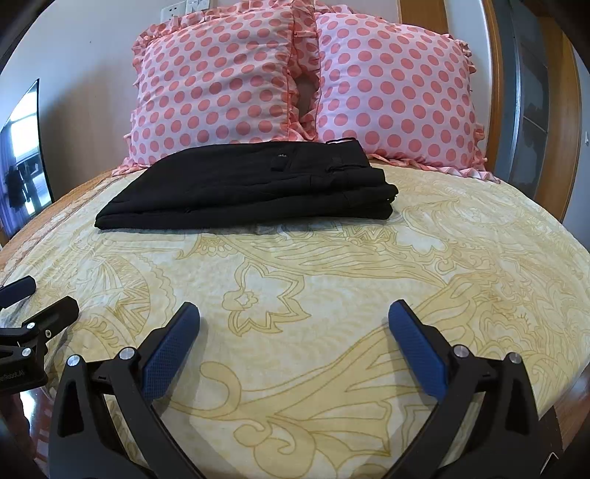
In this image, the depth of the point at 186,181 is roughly 252 millimetres.
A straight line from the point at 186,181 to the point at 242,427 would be 262 millimetres long.
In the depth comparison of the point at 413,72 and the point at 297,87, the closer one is the point at 413,72.
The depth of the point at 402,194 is 262 millimetres.
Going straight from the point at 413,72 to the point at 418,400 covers 516 millimetres.
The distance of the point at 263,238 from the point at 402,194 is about 189 millimetres.
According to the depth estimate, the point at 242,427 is 68 millimetres from the camera.
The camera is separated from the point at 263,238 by 182 millimetres.
